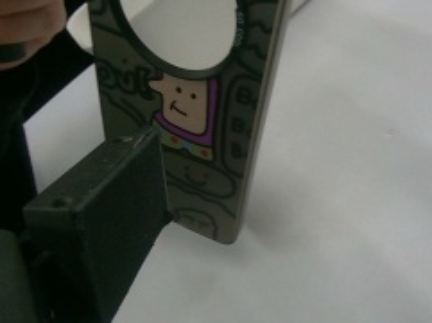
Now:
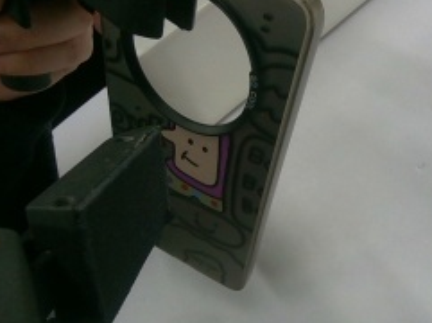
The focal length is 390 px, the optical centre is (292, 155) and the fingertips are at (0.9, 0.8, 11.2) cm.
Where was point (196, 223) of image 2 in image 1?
[186, 177]
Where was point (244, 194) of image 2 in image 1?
[234, 139]
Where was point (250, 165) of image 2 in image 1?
[238, 107]
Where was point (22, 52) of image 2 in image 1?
out of view
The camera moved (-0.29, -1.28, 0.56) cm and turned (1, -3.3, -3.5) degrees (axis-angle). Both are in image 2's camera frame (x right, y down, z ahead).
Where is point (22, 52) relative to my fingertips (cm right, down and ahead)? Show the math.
In image 1: out of view, so can't triangulate
Depth by eye ≈ 18.7 cm
Right of the camera ≈ -13.1 cm
Down from the camera ≈ -5.0 cm
From the fingertips = (right, down, depth) - fingertips = (-13.1, -5.0, 18.7) - (0.9, 0.8, 11.2) = (-14.0, -5.8, 7.5) cm
Is that point where the fingertips would close? no
